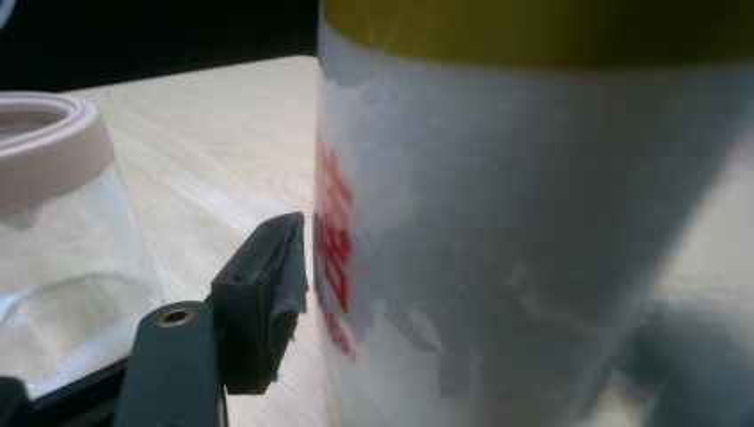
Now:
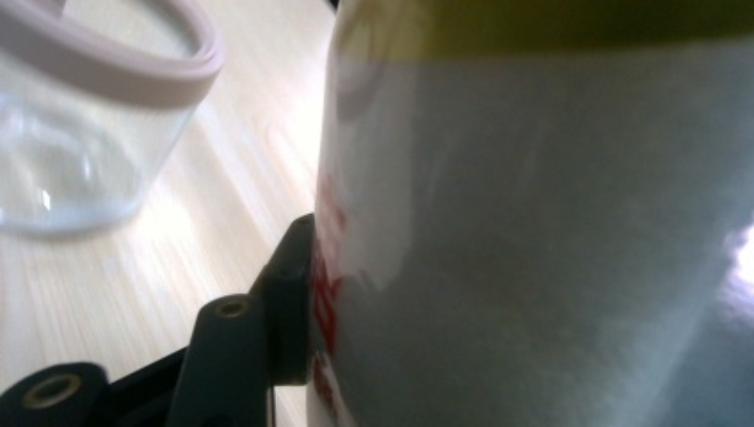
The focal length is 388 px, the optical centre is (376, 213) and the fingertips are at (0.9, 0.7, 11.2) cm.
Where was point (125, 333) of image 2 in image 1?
out of view
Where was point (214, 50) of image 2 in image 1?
[78, 113]
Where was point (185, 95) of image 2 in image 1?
[82, 159]
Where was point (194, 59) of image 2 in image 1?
[52, 127]
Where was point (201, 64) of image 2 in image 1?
[64, 127]
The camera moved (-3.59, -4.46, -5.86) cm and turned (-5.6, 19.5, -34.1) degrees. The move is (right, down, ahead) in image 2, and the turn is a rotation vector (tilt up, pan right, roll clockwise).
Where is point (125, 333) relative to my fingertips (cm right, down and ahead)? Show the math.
Same point in image 1: out of view, so can't triangulate
Depth by eye: about 15.4 cm
Right of the camera = (x - centre x) * depth / focal length = (125 - 376) * 15.4 / 388 = -10.0 cm
Down from the camera = (y - centre y) * depth / focal length = (333 - 213) * 15.4 / 388 = 4.8 cm
From the fingertips = (right, down, depth) - fingertips = (-10.0, 4.8, 15.4) - (0.9, 0.7, 11.2) = (-10.9, 4.1, 4.2) cm
Is that point where the fingertips would close? no
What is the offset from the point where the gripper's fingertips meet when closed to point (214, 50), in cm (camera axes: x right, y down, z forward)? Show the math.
Same point in image 1: (78, 113)
Lens distortion: small
With the camera's turn undone = (78, 113) rotated by (5.6, -19.5, 34.1) degrees = (-44, -249)
Disparity in y = -249 - 50 = -299 px
Pixels from centre = -249 - 213 = -462 px
Depth = (focal length * move down - pixels from centre * move ahead) / disparity = (388 * (-4.46) - (-462) * (-5.86)) / (-299) = (-1730.48 - 2707.32) / (-299) = -4437.8 / (-299) = 14.8 cm
Right of the camera = (x - centre x) * depth / focal length = (214 - 376) * 14.8 / 388 = -6.2 cm
Down from the camera = (y - centre y) * depth / focal length = (50 - 213) * 14.8 / 388 = -6.2 cm
From the fingertips = (right, down, depth) - fingertips = (-6.2, -6.2, 14.8) - (0.9, 0.7, 11.2) = (-7.1, -6.9, 3.6) cm
Is that point where the fingertips would close? no
